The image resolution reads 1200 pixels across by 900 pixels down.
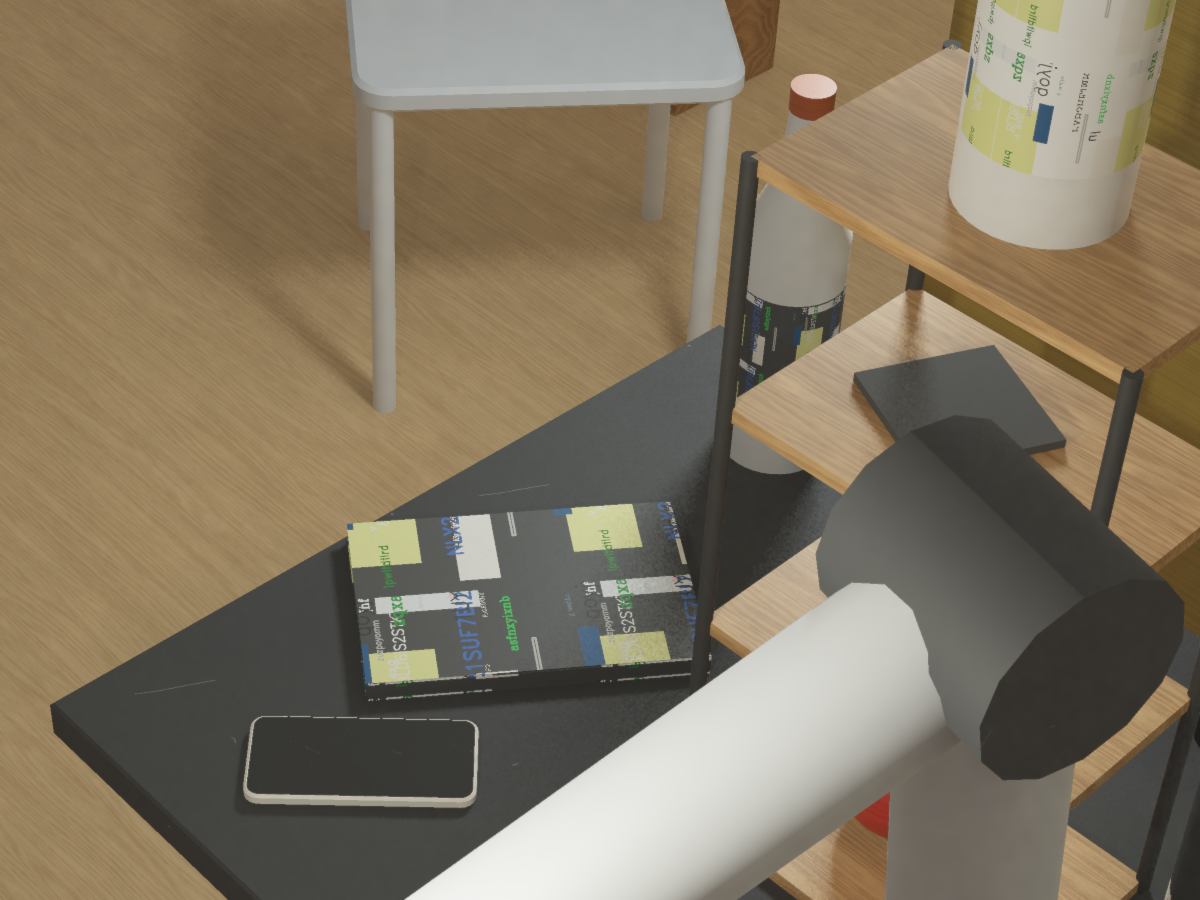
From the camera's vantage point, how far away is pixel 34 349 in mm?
3125

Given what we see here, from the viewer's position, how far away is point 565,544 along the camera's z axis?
5.646 feet

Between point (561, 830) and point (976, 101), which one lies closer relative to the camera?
point (561, 830)

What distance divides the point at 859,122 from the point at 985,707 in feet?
1.436

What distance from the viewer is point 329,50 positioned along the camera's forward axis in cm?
368.4

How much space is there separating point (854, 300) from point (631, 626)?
1674mm

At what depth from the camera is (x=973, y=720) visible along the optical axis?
0.928 meters

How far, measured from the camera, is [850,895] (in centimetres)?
150.5

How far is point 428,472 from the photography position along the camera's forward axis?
2.982m

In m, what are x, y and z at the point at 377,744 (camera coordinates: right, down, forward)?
(-0.139, 0.184, 1.582)

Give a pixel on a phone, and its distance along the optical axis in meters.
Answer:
(361,762), 1.570 meters

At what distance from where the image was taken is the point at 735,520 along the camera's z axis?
69.67 inches

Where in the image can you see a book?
(521,600)

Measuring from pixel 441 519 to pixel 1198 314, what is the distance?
0.696 metres

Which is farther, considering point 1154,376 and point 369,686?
point 1154,376

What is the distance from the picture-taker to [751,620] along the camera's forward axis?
1.452 metres

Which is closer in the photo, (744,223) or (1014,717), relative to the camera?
(1014,717)

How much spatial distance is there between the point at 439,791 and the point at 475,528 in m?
0.234

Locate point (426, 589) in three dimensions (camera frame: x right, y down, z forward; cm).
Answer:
(-11.5, 9.3, 168.1)
